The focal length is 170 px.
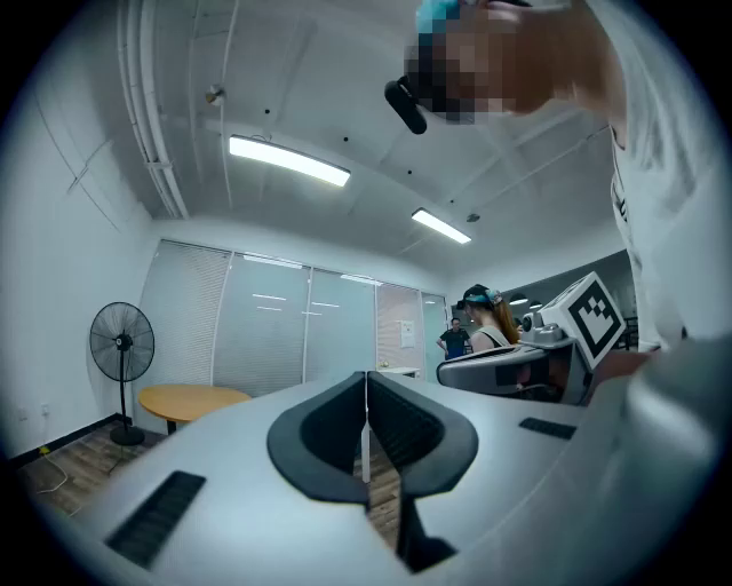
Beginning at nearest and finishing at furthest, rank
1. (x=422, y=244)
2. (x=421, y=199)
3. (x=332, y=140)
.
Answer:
1. (x=332, y=140)
2. (x=421, y=199)
3. (x=422, y=244)

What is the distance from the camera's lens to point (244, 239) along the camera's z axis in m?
2.041

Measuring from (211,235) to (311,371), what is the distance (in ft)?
7.534

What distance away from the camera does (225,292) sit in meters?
1.795

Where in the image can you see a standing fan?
(120,342)

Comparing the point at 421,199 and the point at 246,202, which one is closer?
the point at 246,202

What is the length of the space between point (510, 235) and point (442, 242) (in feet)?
4.961

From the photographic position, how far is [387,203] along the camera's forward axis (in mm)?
2816

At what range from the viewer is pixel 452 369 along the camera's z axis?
144mm

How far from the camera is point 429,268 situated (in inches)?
152.47

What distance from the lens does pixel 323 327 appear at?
2.327 metres

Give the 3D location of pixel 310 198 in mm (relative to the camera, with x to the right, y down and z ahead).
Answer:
(-960, -1605, 2656)

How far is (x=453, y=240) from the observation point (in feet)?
12.191

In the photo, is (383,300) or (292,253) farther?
(383,300)

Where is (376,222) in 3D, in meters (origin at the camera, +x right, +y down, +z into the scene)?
(0.194, -1.383, 3.260)

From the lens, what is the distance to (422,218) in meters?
2.121

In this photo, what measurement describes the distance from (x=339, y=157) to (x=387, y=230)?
5.606ft

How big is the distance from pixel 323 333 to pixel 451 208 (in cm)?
319.4
